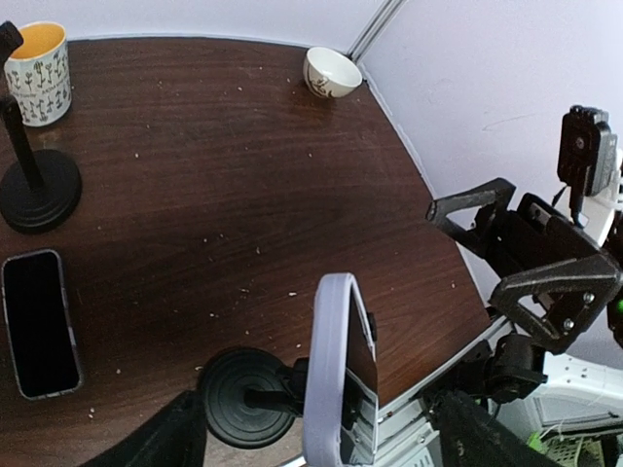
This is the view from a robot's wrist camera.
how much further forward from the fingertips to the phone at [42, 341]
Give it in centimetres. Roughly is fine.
11
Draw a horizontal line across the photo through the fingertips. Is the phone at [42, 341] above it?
yes
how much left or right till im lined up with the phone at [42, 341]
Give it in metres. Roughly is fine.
0.28 left
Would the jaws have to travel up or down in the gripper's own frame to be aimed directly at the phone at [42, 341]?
down
